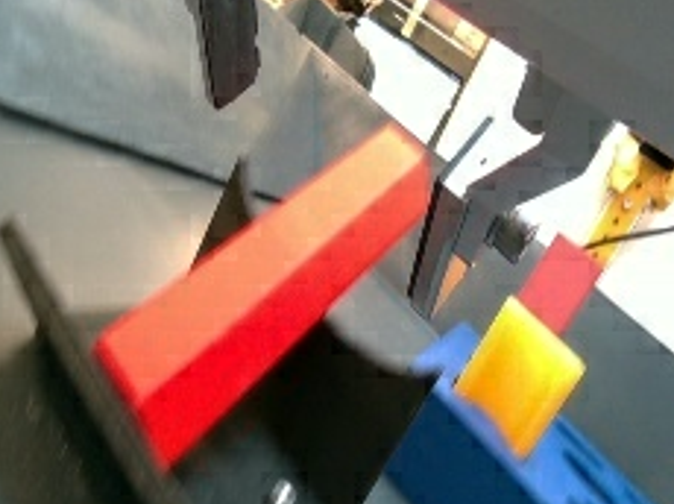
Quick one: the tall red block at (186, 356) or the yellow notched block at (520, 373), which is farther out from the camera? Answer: The yellow notched block.
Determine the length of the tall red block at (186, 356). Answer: 15.1 cm.
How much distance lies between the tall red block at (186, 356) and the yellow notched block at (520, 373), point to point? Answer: 21.0 cm.
